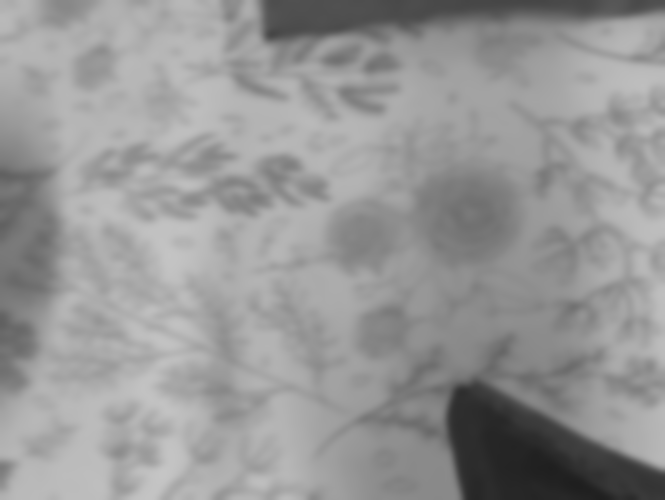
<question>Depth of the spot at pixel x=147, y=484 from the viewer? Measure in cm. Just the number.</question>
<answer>31.5</answer>
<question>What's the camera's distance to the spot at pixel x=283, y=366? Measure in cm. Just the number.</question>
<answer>31.9</answer>
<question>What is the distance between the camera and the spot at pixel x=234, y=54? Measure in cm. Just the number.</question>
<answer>35.0</answer>
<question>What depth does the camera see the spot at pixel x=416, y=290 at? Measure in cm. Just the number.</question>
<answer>31.9</answer>
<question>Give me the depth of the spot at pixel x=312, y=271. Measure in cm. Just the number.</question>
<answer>32.6</answer>
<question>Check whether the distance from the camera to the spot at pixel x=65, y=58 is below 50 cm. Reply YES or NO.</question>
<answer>YES</answer>
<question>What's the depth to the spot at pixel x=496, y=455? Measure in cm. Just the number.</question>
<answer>12.8</answer>
